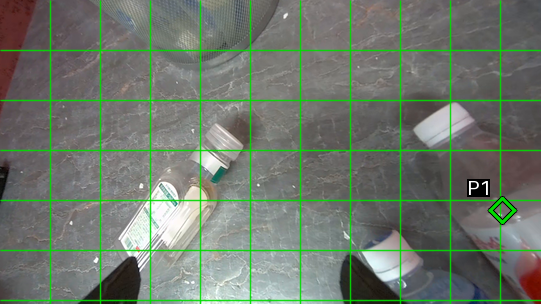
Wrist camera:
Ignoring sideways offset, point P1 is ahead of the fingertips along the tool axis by 3.8 centimeters.
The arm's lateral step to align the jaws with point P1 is 15.8 centimeters right.
